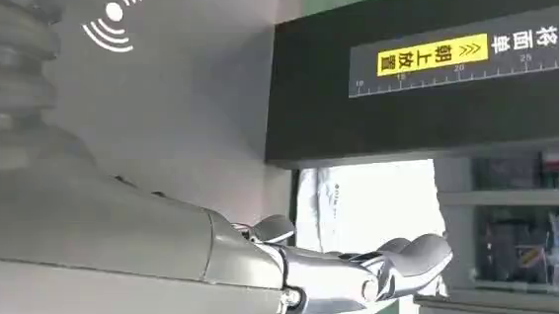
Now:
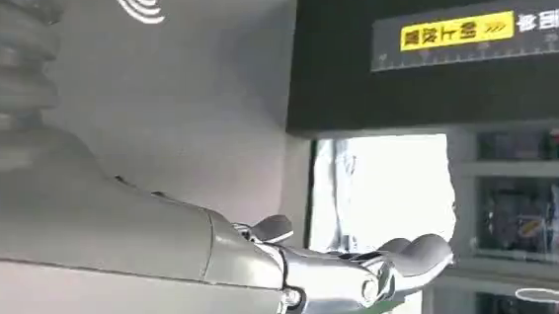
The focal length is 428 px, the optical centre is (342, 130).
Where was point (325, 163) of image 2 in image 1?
[307, 195]
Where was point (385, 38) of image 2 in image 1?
[362, 63]
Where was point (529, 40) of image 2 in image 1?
[504, 61]
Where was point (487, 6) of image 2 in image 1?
[461, 29]
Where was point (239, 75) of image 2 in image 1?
[214, 104]
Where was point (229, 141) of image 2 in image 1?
[203, 172]
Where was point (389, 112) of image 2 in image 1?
[367, 138]
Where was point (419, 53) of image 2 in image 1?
[396, 78]
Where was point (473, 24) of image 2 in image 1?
[448, 47]
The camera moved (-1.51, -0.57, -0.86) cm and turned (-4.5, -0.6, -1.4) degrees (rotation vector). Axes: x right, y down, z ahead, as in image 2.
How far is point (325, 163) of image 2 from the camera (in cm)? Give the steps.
Match in image 1: (307, 195)
Lens distortion: small
With the camera's turn undone = (307, 195) rotated by (4.5, 0.6, 1.4) degrees = (311, 160)
Parallax in x = 311 - 325 = -14 px
Pixels from centre = 311 - 342 = -31 px
Depth = (focal length · move right - pixels from centre · move ahead) / parallax = (428 · (-1.51) - (-31) · (-0.86)) / (-14) = (-646.28 - 26.66) / (-14) = -672.94 / (-14) = 48.1 cm
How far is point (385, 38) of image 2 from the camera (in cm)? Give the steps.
Match in image 1: (362, 63)
Lens distortion: small
With the camera's turn undone = (362, 63) rotated by (4.5, 0.6, 1.4) degrees = (369, 29)
Parallax in x = 369 - 385 = -16 px
Pixels from centre = 369 - 342 = 27 px
Depth = (focal length · move right - pixels from centre · move ahead) / parallax = (428 · (-1.51) - 27 · (-0.86)) / (-16) = (-646.28 - (-23.22)) / (-16) = -623.06 / (-16) = 38.9 cm
